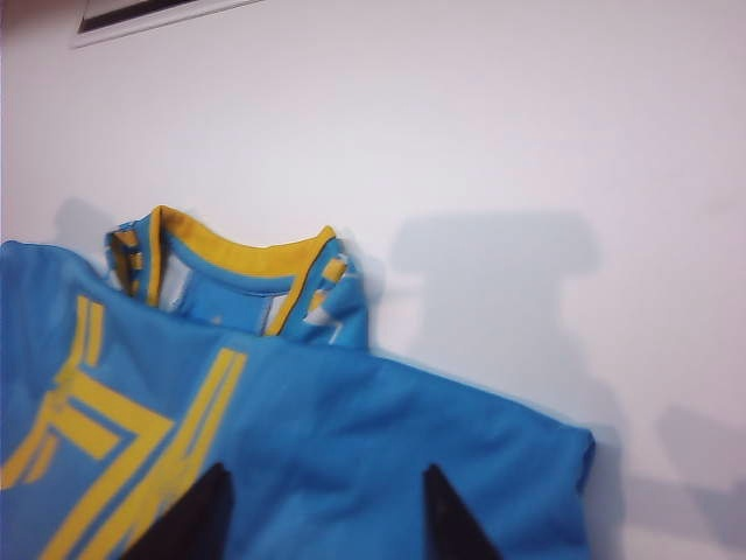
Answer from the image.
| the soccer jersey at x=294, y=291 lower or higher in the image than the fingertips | higher |
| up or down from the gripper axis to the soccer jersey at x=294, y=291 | down |
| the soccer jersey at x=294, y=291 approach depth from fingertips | 163 millimetres |
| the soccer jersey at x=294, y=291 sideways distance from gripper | 38 millimetres to the left |
